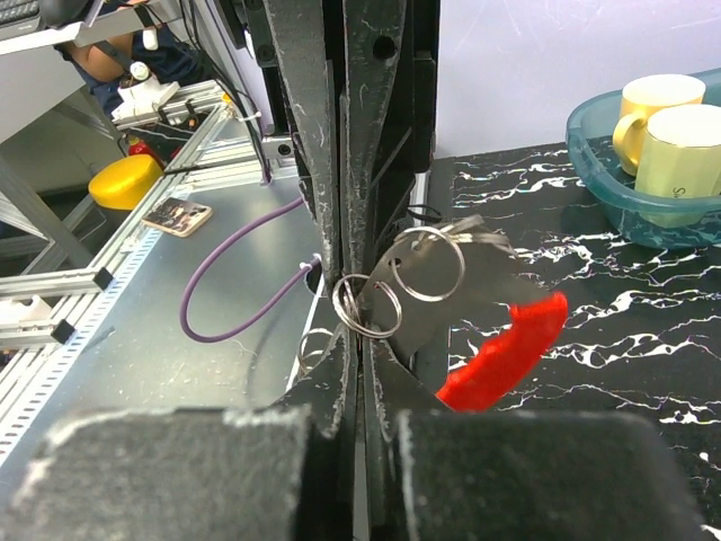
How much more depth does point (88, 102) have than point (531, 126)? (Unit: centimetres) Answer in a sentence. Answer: The offset in depth of point (88, 102) relative to point (531, 126) is 177.5 centimeters.
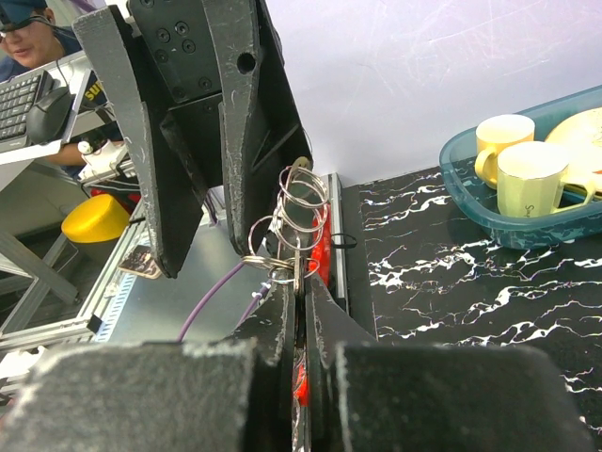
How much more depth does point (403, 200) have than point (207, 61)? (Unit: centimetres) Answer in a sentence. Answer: The offset in depth of point (403, 200) relative to point (207, 61) is 50.8 centimeters.
